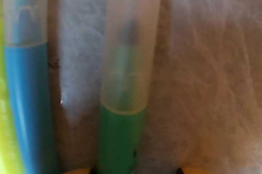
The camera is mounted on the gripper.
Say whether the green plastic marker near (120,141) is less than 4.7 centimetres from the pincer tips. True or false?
true
